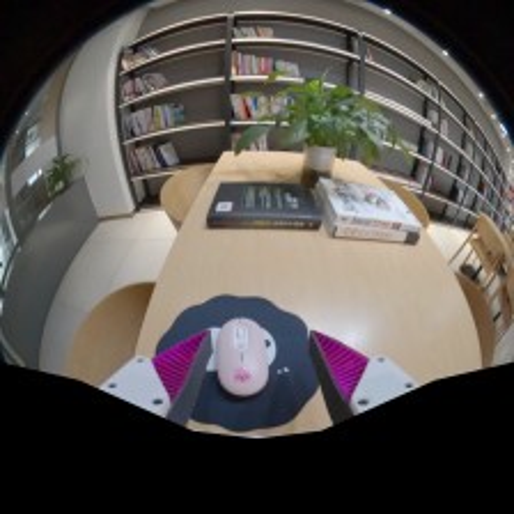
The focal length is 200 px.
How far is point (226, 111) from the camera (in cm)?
130.5
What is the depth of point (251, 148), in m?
1.631
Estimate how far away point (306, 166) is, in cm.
56.8
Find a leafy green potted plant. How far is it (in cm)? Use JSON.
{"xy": [326, 122], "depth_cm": 36.0}
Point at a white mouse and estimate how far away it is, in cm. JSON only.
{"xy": [242, 359], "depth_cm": 20.1}
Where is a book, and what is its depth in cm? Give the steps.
Pixel: (235, 205)
Endpoints: (212, 206), (317, 206)
Size in pixels = 317 - 212 = 105 px
Actual size ≈ 24.5 cm
Distance from the camera = focal length * actual size / size in pixels = 200 * 24.5 / 105 = 46.7 cm
